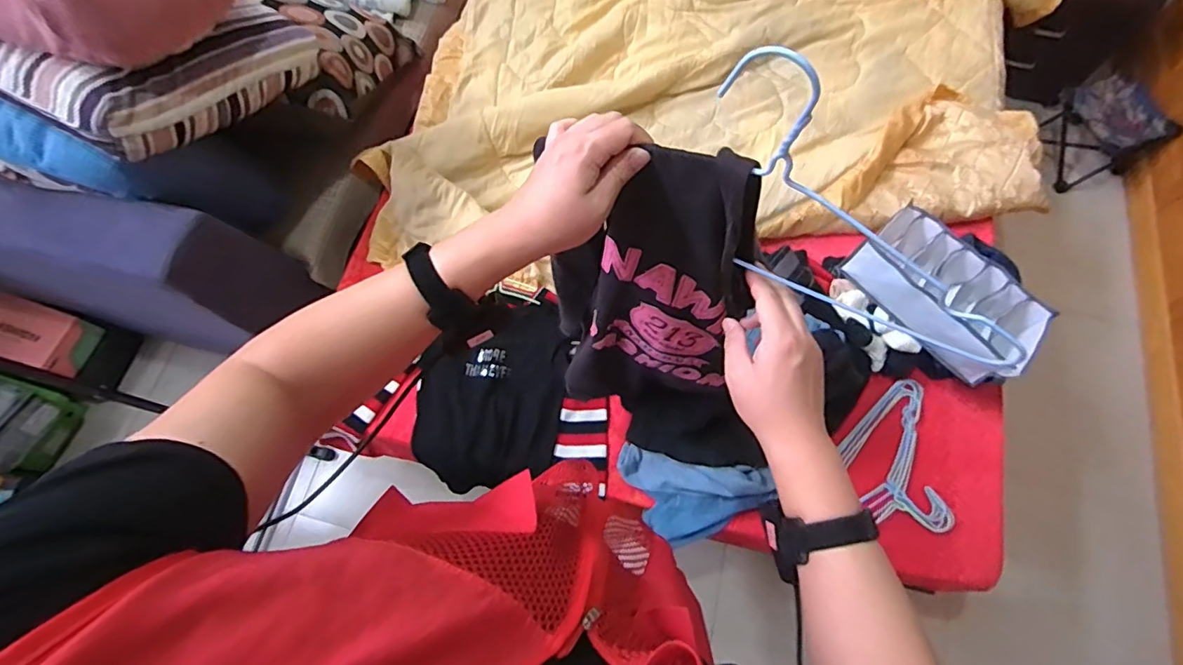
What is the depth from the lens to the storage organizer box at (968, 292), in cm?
108.0
